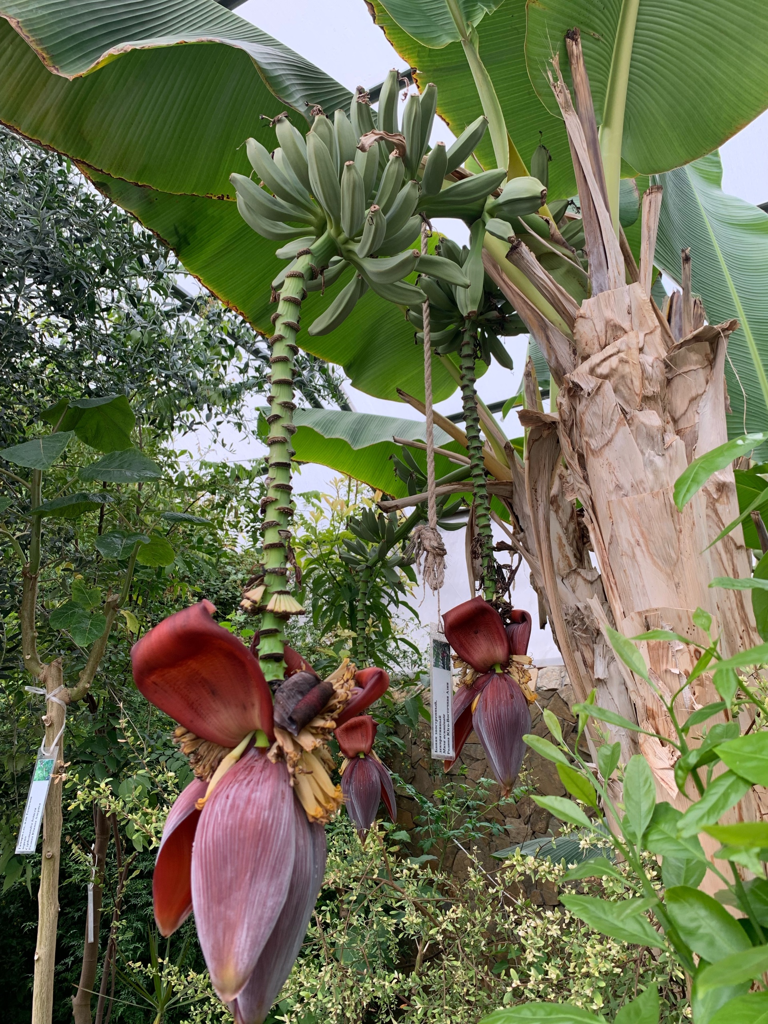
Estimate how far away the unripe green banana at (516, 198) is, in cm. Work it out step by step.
Edges: (487, 204), (544, 204)
Real span ~ 6.3 cm
Span in the image = 544 - 487 = 57 px
Focal length ~ 650 px
Depth = focal length * real span / span in the image = 650 * 6.3 / 57 = 71.8 cm
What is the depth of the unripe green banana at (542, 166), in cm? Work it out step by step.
Edges: (540, 144), (547, 189)
Real span ~ 6.3 cm
Span in the image = sqrt((547 - 540)**2 + (189 - 144)**2) = 46 px
Depth = focal length * real span / span in the image = 650 * 6.3 / 46 = 89.0 cm
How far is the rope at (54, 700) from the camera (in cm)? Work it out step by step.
Edges: (44, 688), (50, 757)
Real span ~ 10.7 cm
Span in the image = sqrt((50 - 44)**2 + (757 - 688)**2) = 69 px
Depth = focal length * real span / span in the image = 650 * 10.7 / 69 = 100.8 cm
